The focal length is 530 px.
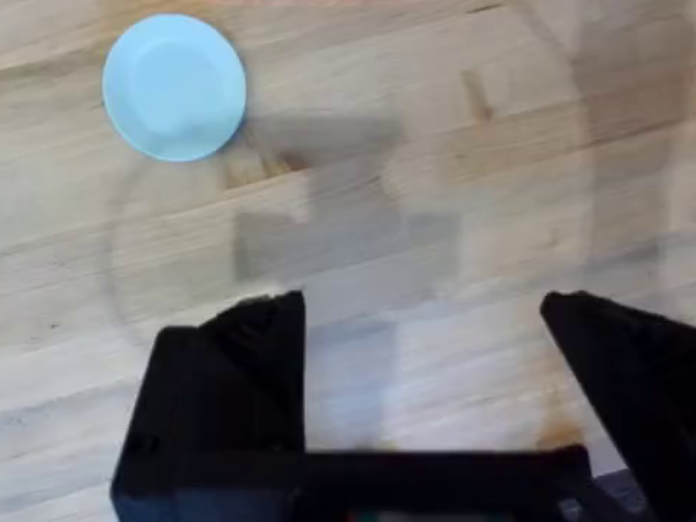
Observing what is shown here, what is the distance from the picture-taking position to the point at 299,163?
0.450 m

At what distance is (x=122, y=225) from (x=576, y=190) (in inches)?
15.70

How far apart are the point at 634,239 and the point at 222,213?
0.372m

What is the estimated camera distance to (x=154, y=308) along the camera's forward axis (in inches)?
17.70

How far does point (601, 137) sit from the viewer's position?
0.485 metres

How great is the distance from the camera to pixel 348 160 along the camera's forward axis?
17.96 inches

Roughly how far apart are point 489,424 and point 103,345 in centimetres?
36.2

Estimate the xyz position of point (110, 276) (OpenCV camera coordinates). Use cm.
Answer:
(-20.5, 1.3, 44.0)

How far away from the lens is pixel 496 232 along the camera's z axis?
48.4 centimetres

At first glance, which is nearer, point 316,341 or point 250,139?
point 250,139

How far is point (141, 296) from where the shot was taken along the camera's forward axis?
1.465ft

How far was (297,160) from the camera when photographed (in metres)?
0.450

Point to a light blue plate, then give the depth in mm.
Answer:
(174, 84), 422 mm

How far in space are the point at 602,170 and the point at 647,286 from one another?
0.118 m

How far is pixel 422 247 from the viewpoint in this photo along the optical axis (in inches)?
18.76

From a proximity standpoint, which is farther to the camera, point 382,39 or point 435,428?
point 435,428

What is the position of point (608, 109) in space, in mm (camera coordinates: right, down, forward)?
(226, -132, 483)
